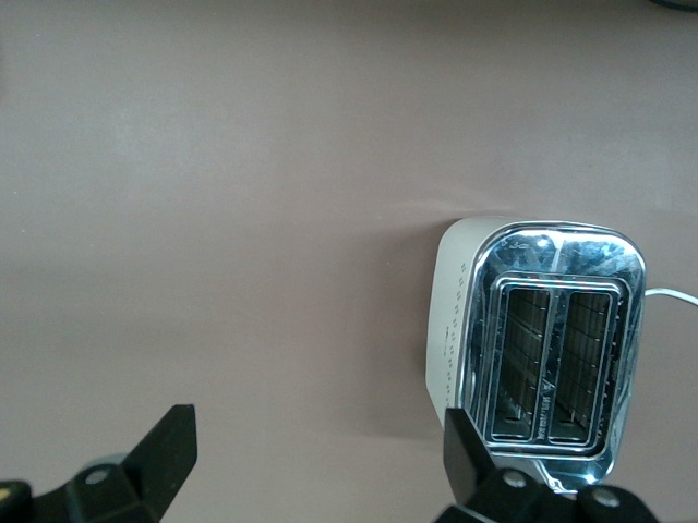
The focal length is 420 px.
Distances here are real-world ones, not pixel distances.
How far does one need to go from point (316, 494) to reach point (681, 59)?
72.0 cm

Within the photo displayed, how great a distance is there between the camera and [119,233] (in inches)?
20.93

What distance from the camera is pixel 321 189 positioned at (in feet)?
1.72

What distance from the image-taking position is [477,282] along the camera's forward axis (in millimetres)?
357

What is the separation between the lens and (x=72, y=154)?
0.52 metres

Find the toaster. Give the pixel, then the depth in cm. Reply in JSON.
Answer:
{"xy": [544, 350], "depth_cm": 36.1}

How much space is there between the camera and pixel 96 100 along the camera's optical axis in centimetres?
50.9

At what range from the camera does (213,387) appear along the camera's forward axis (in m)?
0.56

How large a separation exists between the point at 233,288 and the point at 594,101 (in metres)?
0.50

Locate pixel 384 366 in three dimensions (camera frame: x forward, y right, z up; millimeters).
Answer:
(554, 43, -136)

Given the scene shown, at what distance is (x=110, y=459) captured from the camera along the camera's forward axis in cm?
57.3

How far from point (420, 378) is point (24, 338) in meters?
0.53

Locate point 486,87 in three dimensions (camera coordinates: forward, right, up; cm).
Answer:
(50.6, 16.3, 21.2)

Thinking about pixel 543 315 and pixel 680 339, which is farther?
pixel 680 339

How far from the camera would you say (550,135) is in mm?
513

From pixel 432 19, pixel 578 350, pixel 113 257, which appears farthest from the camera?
pixel 113 257

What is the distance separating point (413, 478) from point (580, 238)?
1.328 ft
